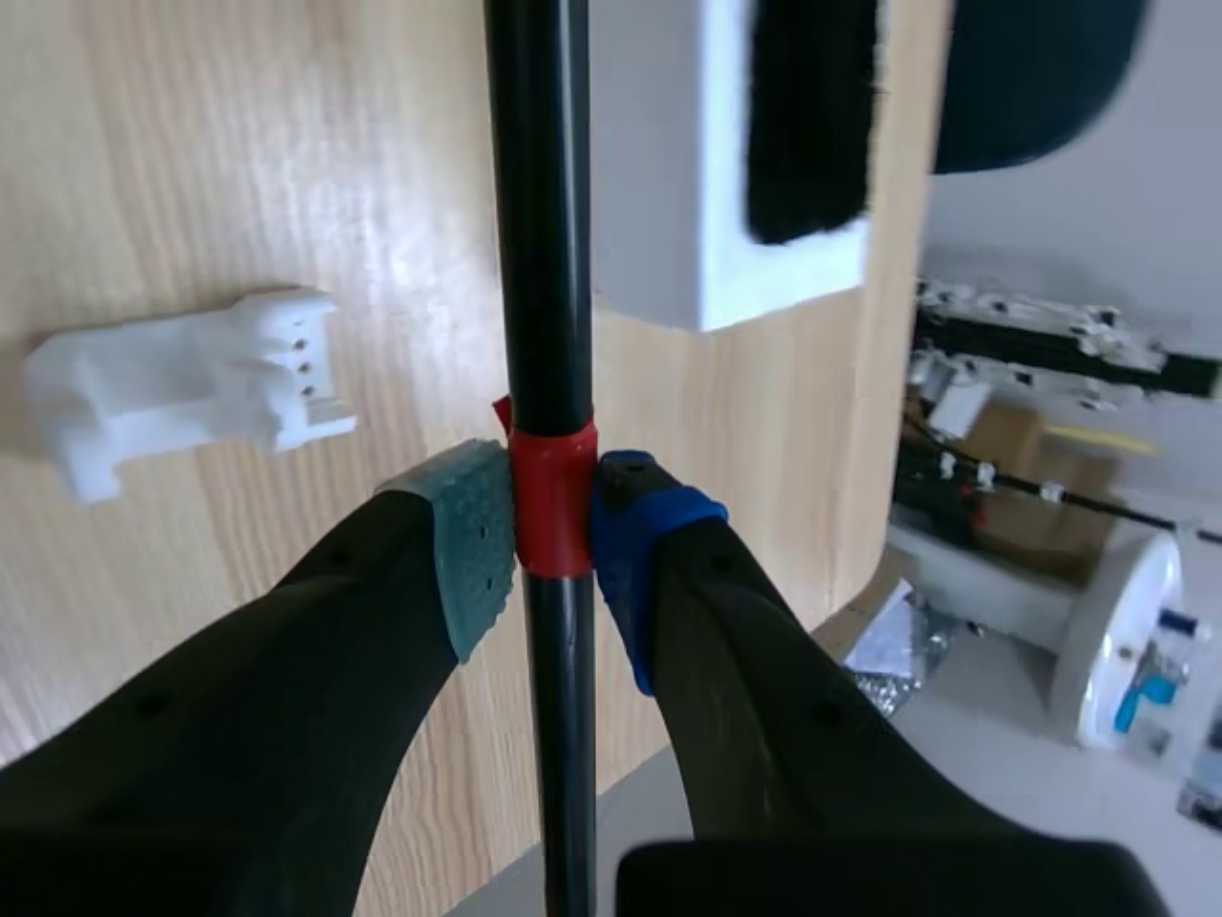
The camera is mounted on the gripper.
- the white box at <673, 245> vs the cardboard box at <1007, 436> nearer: the white box
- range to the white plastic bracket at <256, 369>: 20.3 cm
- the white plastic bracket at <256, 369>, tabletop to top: 6.1 cm
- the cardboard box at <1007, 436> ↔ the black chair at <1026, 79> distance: 177.6 cm
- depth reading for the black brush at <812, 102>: 27.1 cm
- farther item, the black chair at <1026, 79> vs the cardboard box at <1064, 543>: the cardboard box
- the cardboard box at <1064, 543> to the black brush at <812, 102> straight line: 229.4 cm
